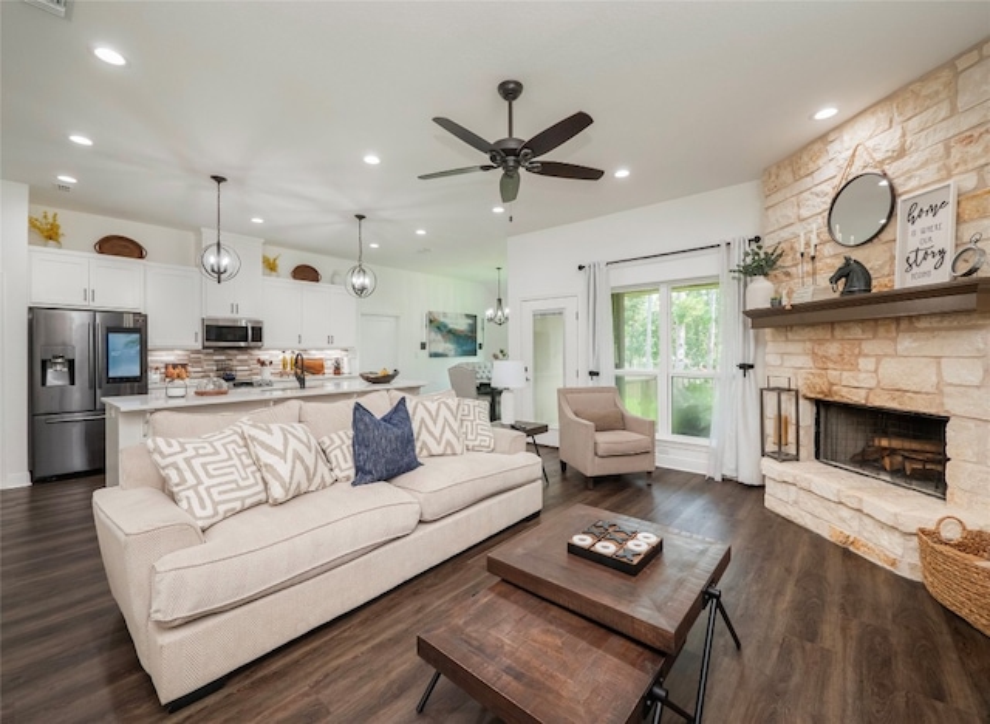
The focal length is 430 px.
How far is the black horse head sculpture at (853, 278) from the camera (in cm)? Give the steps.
Endpoints: (829, 278), (872, 278)
Actual span ≈ 30.3 cm
Span in the image = 872 − 829 = 43 px
Distance = focal length × actual span ÷ span in the image = 430 × 30.3 ÷ 43 = 303.0 cm
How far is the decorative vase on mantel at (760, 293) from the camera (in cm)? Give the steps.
Endpoints: (760, 275), (760, 308)
Actual span ≈ 29.5 cm
Span in the image = 308 − 275 = 33 px
Distance = focal length × actual span ÷ span in the image = 430 × 29.5 ÷ 33 = 384.4 cm
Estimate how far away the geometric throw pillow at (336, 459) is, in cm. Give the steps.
Endpoints: (337, 431), (340, 482)
Actual span ≈ 32.6 cm
Span in the image = √((340 − 337)² + (482 − 431)²) = 51 px
Distance = focal length × actual span ÷ span in the image = 430 × 32.6 ÷ 51 = 274.9 cm
